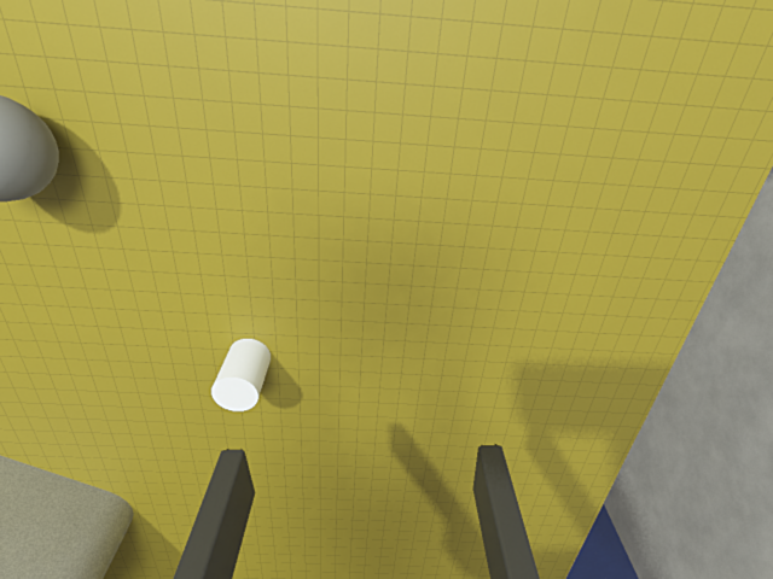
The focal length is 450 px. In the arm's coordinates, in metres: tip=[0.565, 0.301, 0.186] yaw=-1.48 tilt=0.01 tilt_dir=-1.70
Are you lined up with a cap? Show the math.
Cap: pixel (242, 375)
Going straight down, the gripper lands at: (368, 299)
Offset right in the picture: about -0.053 m
Offset up in the picture: about -0.020 m
Picture right, in the arm's axes = (cos(yaw), sin(yaw)) = (cos(-1.48), sin(-1.48)) = (0.091, -0.996)
Picture up, in the arm's axes = (-sin(yaw), cos(yaw)) = (0.996, 0.091)
Move = offset right * picture right + offset up * picture up = -0.053 * (0.091, -0.996) + (-0.020) * (0.996, 0.091) = (-0.025, 0.051) m
New position = tip + move = (0.565, 0.301) + (-0.025, 0.051) = (0.540, 0.352) m
Distance to move = sqrt((-0.025)^2 + 0.051^2) = 0.057 m
Lined up (within 0.02 m)? 0.057 >= 0.02, so no
